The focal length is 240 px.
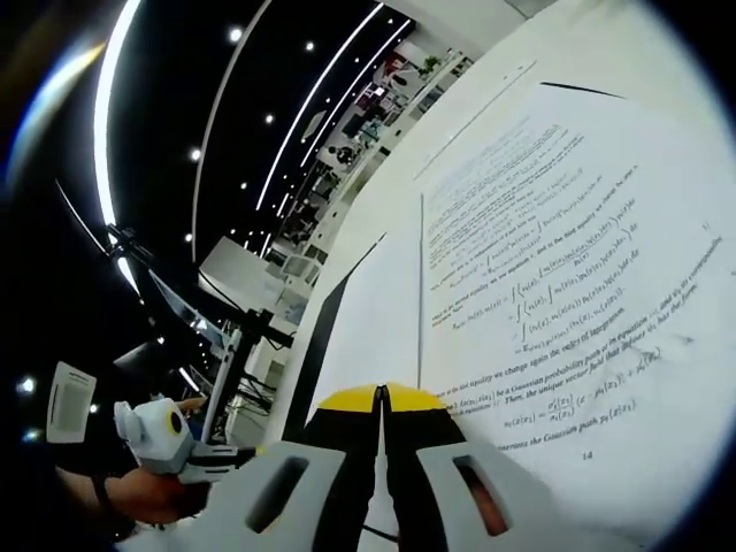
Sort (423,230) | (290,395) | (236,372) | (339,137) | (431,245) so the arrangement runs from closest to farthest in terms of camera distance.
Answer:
(431,245) < (423,230) < (290,395) < (236,372) < (339,137)

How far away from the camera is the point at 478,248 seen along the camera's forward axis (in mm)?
128

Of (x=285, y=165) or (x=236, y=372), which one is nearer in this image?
(x=236, y=372)

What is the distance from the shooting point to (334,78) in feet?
14.04

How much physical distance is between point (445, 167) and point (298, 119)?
17.151 feet

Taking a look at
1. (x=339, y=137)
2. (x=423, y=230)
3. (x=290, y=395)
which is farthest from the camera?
(x=339, y=137)

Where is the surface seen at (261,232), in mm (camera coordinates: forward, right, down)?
(5053, -2642, -1117)

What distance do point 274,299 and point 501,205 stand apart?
173.49 inches

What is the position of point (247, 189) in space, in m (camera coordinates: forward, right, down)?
(4.346, -2.723, -1.949)

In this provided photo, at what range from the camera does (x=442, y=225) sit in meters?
0.18

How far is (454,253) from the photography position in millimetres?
148

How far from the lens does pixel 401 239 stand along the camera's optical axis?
0.25 m

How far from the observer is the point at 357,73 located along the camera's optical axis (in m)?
4.41

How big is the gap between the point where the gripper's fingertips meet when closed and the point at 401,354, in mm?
28

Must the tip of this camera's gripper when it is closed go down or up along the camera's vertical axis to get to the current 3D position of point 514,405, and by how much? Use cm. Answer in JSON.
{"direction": "up", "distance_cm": 2.0}

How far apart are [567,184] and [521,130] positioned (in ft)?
0.30

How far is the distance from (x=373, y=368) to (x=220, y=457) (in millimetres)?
212

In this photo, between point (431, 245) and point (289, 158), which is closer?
point (431, 245)

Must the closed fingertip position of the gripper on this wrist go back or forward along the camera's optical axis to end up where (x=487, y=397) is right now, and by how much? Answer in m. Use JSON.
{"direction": "back", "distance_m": 0.048}

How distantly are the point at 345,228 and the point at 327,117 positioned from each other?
225.96 inches

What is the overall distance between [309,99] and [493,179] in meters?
5.36

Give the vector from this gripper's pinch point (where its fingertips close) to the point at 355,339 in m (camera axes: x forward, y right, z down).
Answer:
(0.100, -0.024, -0.007)

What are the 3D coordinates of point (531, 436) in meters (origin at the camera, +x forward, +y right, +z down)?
(0.053, 0.048, 0.048)

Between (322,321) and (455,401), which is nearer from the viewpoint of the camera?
(455,401)

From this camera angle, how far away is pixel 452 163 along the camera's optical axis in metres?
0.23

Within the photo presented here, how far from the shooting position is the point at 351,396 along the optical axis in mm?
93

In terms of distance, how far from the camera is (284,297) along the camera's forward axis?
407.2 centimetres
